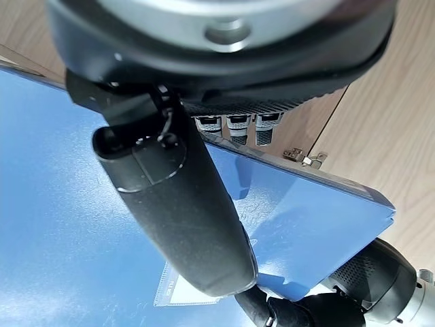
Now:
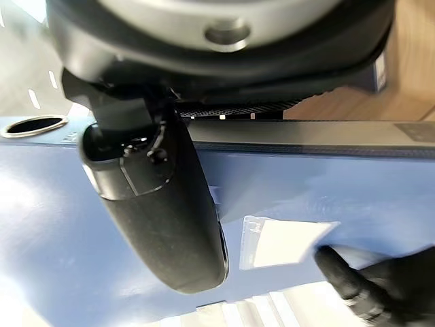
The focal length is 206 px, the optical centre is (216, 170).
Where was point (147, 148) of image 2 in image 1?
on the gripper
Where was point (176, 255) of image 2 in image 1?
moved
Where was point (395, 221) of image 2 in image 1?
[289, 206]
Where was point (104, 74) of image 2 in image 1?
on the gripper
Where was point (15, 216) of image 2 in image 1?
out of view
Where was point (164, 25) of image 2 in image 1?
on the gripper
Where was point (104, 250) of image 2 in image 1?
out of view
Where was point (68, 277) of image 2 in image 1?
out of view
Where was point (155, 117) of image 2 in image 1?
on the gripper
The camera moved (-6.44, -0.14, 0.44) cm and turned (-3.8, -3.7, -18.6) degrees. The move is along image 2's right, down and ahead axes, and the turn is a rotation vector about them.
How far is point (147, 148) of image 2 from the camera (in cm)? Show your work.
Match in image 1: it moves with the camera, so can't triangulate
Depth by eye: about 5.4 cm
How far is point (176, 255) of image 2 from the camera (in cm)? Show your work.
Match in image 1: it moved, so can't triangulate
Depth by eye: about 7.2 cm
